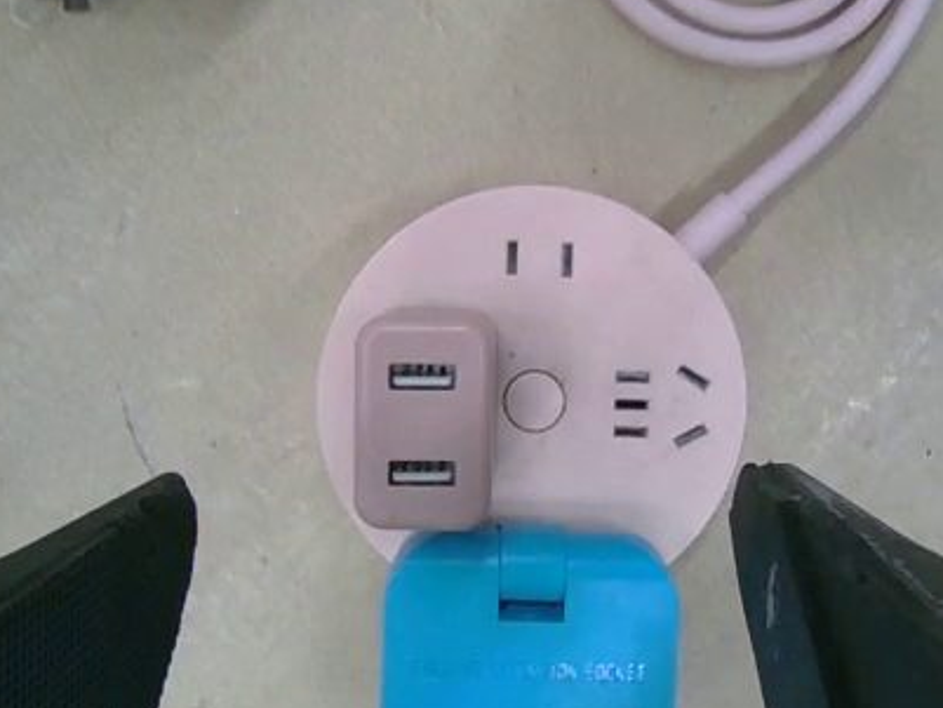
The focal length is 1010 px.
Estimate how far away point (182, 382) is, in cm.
25.7
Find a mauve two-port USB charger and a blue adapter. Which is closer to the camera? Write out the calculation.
Mauve two-port USB charger: at (424, 419), depth ~ 18.7 cm
Blue adapter: at (532, 666), depth ~ 21.8 cm
Compare the depths: 18.7 < 21.8
Closer: mauve two-port USB charger
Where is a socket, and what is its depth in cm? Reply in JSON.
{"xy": [537, 361], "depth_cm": 23.3}
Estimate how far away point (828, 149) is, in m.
0.266
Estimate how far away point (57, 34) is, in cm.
25.2
